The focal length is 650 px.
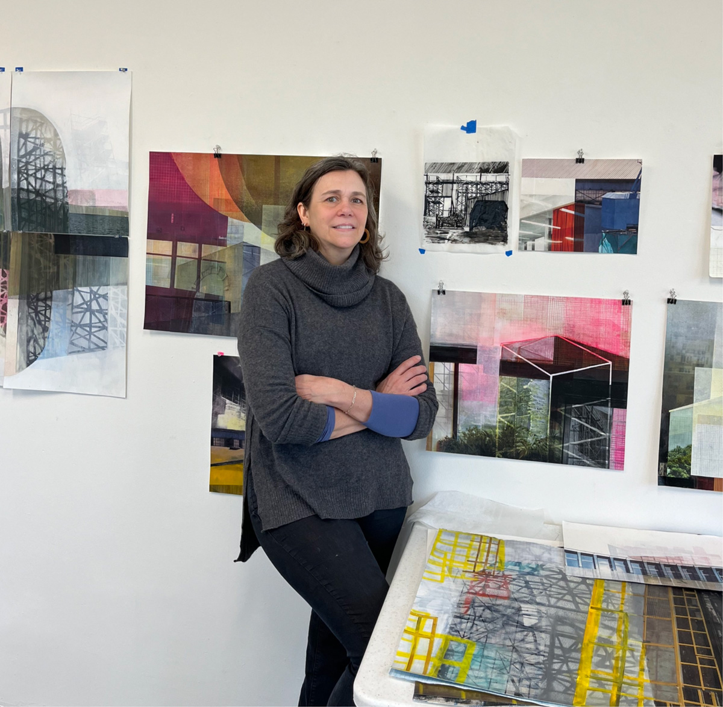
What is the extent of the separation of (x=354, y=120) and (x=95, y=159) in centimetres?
75

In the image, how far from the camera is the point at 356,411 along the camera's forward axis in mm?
1412

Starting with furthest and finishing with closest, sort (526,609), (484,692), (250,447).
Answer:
(250,447), (526,609), (484,692)

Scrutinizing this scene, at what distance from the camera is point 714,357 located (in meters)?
1.56

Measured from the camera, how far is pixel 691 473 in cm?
158

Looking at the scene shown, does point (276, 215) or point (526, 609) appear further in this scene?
point (276, 215)

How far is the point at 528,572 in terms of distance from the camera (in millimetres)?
1298

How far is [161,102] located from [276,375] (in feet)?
3.05

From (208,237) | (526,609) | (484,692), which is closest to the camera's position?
(484,692)

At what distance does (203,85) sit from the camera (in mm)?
1747

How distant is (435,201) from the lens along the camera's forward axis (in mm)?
1656

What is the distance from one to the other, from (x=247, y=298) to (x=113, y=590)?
1.11m

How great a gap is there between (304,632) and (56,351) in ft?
3.56

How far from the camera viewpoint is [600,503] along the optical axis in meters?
1.64

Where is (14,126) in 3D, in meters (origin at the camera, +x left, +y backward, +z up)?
(0.99, -1.87, 0.65)

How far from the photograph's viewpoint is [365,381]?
1.51 m

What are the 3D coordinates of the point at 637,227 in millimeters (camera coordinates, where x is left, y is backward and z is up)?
(-661, -1561, 301)

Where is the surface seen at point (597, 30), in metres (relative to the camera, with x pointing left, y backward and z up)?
(-0.56, -1.53, 0.76)

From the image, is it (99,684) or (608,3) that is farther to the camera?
(99,684)

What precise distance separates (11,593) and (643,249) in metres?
2.09

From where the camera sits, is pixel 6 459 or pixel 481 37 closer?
pixel 481 37

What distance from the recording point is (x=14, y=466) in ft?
6.53

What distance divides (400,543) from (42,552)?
1116 mm
